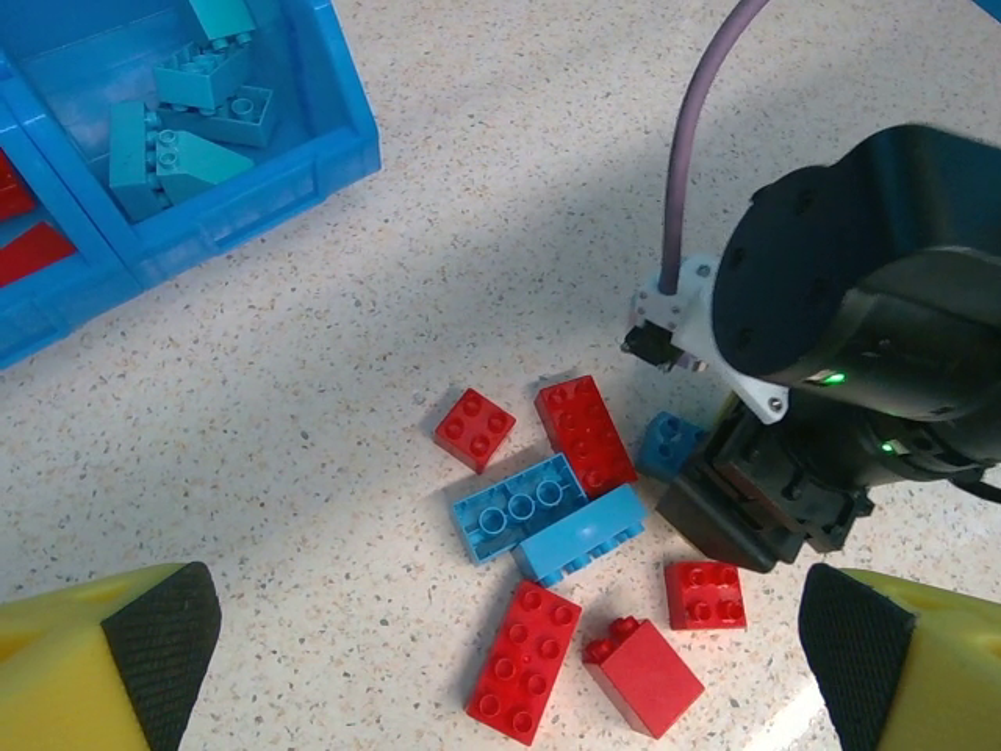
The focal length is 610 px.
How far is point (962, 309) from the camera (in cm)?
13.7
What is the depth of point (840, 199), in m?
0.14
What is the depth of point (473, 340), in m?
0.36
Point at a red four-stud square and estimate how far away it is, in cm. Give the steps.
Position in the image: (706, 595)
Endpoints: (665, 595), (742, 595)
Span in pixels = 742 − 665 = 77 px
Real span ≈ 3.7 cm
Depth = focal length × real span / span in pixels = 610 × 3.7 / 77 = 29.3 cm
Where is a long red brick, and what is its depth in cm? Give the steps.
Position in the image: (524, 657)
Endpoints: (491, 647), (557, 675)
Span in pixels = √((557 − 491)² + (675 − 647)²) = 72 px
Real span ≈ 3.3 cm
Depth = focal length × real span / span in pixels = 610 × 3.3 / 72 = 28.0 cm
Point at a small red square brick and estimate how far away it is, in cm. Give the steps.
Position in the image: (474, 427)
Endpoints: (454, 456), (492, 402)
Span in pixels = √((492 − 454)² + (456 − 402)²) = 66 px
Real span ≈ 3.5 cm
Depth = focal length × real span / span in pixels = 610 × 3.5 / 66 = 32.3 cm
